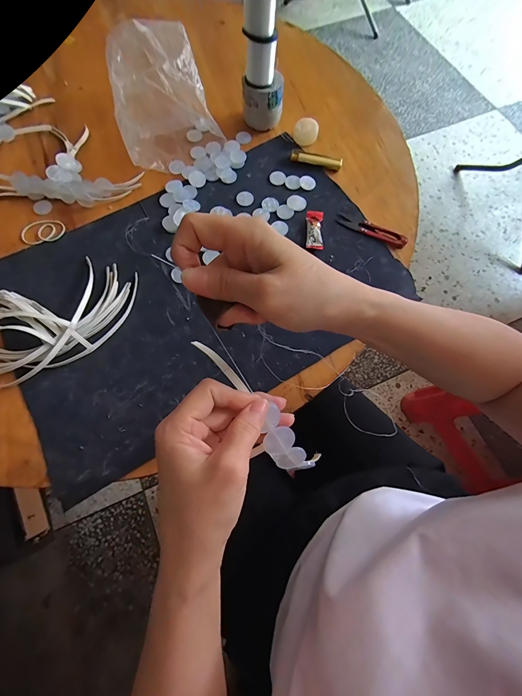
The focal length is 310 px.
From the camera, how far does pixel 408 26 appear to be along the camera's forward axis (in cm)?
160.8

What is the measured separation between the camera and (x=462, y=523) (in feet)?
0.719

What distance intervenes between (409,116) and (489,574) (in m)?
1.915

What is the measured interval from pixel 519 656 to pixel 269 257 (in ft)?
0.754

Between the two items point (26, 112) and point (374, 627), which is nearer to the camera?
point (374, 627)

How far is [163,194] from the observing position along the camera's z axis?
463 mm

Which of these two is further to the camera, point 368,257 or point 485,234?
point 485,234

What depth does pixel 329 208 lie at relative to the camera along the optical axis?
0.461 m

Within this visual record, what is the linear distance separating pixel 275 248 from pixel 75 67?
26.98 inches

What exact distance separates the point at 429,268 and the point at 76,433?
4.391 ft

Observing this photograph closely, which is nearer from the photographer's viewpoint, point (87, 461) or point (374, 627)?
point (374, 627)

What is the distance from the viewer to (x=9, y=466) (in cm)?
33.6

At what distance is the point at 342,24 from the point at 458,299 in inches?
62.04

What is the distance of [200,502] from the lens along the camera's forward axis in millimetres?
172

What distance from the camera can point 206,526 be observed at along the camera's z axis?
171 mm

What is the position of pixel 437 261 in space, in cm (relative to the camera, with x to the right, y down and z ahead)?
(72.7, -35.4, 125.9)

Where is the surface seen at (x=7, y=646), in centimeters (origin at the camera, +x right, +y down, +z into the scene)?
(-68.8, 81.2, 83.2)

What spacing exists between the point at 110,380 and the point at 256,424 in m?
0.244

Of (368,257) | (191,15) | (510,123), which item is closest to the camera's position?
(368,257)

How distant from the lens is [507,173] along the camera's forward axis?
140.9 cm

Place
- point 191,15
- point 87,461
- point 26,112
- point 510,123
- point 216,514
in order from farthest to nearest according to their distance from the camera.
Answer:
point 510,123 → point 191,15 → point 26,112 → point 87,461 → point 216,514

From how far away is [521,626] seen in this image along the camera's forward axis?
0.156 meters

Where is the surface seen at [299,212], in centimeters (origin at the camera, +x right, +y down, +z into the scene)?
(5.7, -20.2, 45.7)
